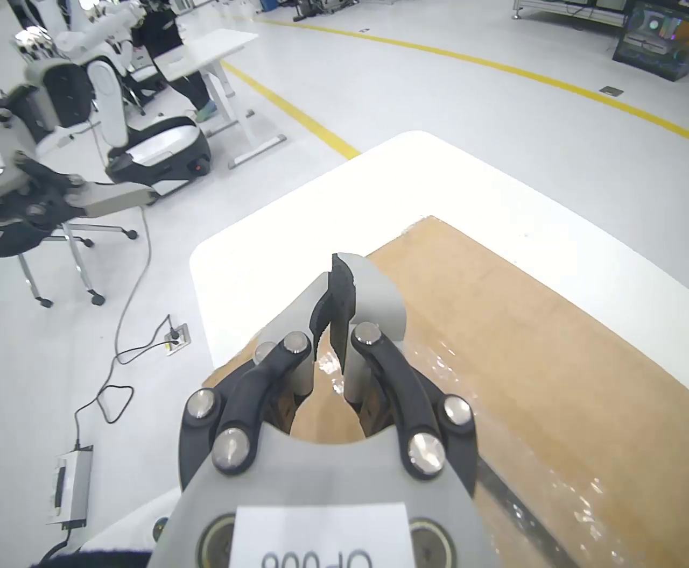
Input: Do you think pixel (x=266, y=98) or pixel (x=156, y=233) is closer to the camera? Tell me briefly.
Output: The nearer to the camera, of pixel (x=266, y=98) and pixel (x=156, y=233), is pixel (x=156, y=233).
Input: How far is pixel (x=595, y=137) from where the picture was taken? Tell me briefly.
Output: The distance from the camera to pixel (x=595, y=137) is 4.1ft.
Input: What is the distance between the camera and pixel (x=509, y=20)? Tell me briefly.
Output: Measured from the camera, pixel (x=509, y=20) is 7.5ft away.
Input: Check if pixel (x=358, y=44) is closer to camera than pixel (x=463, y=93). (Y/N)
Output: N
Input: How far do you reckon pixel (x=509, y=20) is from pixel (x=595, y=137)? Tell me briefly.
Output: The segment joining pixel (x=509, y=20) and pixel (x=595, y=137) has a length of 7.0ft.
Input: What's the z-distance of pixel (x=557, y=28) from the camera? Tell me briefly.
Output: Pixel (x=557, y=28) is at a depth of 6.7ft.
